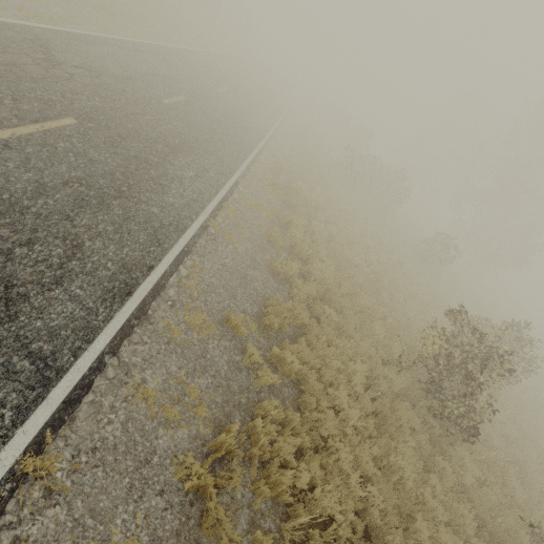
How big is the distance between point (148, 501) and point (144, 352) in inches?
81.0

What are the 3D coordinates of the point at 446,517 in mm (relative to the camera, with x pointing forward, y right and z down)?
(7393, 3840, 5385)

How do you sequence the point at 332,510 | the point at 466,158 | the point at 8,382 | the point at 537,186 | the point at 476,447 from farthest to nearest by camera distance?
the point at 466,158
the point at 537,186
the point at 476,447
the point at 332,510
the point at 8,382

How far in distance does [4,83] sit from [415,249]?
24460 millimetres

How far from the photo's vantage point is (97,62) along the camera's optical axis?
35.6ft

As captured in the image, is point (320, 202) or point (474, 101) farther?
point (474, 101)

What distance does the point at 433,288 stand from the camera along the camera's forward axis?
21.6 metres

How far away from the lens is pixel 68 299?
488cm

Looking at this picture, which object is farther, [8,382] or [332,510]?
[332,510]

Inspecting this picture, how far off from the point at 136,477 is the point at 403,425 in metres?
6.51

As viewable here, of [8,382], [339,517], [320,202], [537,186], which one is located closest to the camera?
[8,382]

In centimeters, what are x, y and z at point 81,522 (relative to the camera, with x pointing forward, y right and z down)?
(355, -203, 266)

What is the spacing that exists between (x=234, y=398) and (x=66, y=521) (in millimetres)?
2879

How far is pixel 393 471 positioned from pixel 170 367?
17.8 ft

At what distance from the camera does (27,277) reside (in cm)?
467

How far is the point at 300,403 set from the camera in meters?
7.11

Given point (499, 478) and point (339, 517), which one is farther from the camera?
point (499, 478)

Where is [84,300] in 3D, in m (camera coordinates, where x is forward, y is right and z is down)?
(5.05, -2.83, 0.43)

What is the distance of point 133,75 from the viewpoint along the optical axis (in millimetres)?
12120
